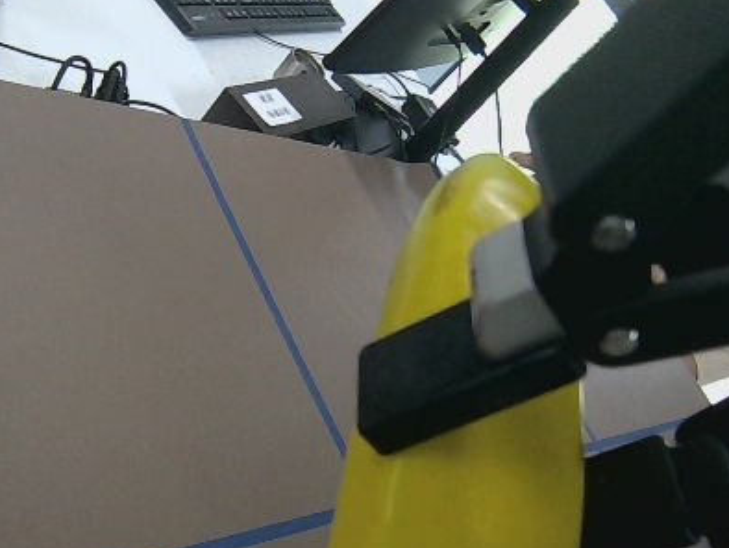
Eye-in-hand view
the depth at the surface at 100,280? (Unit: centimeters) A rough figure will do. Just the number.
Answer:
60
For this image, determine the depth of the surface at 2,460. (Unit: centimeters) A rough figure will do. Just the number.
Answer:
46
Is it the surface at 211,487 or the surface at 311,23 that's closer to the camera?
Answer:
surface at 211,487
How far from the surface at 100,280 is the surface at 67,139? (Unit: centimeters) A rough figure will do. Just the number.
Answer:
14
What is the depth value of the surface at 67,139? (Unit: centimeters) A rough figure will do. Just the number.
Answer:
67
Can you tell how far the surface at 284,80 is from the camera? (Unit: centimeters) A rough figure will do. Just the number.
Answer:
109
The surface at 415,484 — depth? (Unit: centimeters) A rough figure will do. Just the number.
Answer:
15
